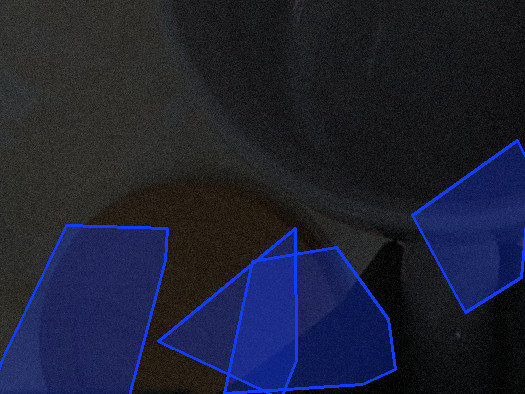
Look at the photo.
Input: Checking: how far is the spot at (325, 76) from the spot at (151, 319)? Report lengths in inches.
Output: Approximately 4.0 inches.
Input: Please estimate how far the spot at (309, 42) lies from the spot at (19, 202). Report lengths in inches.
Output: Around 4.9 inches, point to point.
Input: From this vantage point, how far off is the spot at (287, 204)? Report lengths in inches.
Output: It's 8.8 inches away.
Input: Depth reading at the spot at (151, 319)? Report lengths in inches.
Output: That's 9.1 inches.
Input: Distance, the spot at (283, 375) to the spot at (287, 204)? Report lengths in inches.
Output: 5.4 inches or so.
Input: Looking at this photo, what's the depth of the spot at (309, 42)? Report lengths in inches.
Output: About 6.3 inches from the camera.
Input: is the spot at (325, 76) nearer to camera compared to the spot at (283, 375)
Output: no
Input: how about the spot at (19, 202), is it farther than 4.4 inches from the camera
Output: yes
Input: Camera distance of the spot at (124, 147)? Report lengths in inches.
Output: Roughly 9.4 inches.
